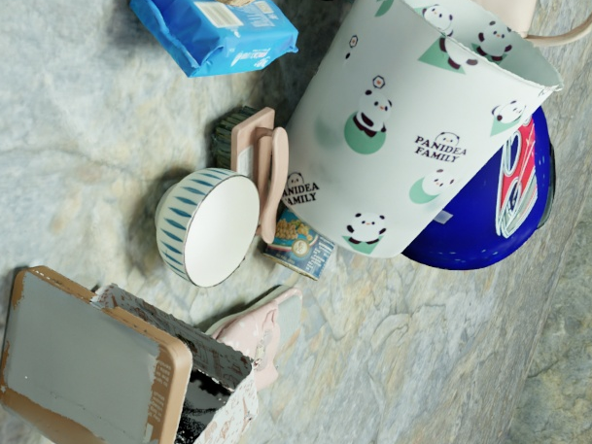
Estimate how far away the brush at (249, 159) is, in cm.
92.5
